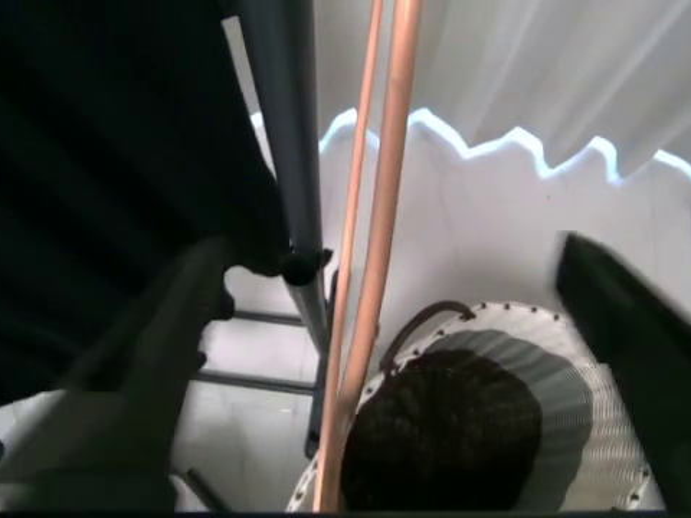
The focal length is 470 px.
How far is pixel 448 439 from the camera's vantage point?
3.108 feet

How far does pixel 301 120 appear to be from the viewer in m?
0.18

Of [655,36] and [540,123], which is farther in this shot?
[540,123]

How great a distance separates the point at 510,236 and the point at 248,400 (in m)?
0.69

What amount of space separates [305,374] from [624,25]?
866 millimetres

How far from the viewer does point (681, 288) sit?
1.07m

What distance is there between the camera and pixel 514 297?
104.3 cm

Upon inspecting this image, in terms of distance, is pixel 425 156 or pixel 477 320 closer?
pixel 477 320

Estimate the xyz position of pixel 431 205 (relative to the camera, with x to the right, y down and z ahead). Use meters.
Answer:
(0.199, -0.128, 1.086)

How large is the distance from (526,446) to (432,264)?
41.8 centimetres

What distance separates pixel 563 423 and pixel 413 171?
62.8cm

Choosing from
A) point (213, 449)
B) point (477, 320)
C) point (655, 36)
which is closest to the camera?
point (477, 320)

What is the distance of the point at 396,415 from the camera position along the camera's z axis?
95.6 cm

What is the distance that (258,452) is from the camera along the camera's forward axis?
93.6 centimetres

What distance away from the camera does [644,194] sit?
1.12 m

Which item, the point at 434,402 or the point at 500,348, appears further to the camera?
the point at 434,402

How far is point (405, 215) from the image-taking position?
3.577 feet

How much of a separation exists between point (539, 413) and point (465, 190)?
522mm

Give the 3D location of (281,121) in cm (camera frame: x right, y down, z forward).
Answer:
(-2.5, -5.4, 18.2)

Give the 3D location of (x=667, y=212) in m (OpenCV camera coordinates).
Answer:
(0.790, -0.115, 1.115)

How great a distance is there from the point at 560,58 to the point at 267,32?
894 mm

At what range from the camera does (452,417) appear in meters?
0.96

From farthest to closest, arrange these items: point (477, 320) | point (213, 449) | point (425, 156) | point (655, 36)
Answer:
point (425, 156)
point (213, 449)
point (655, 36)
point (477, 320)
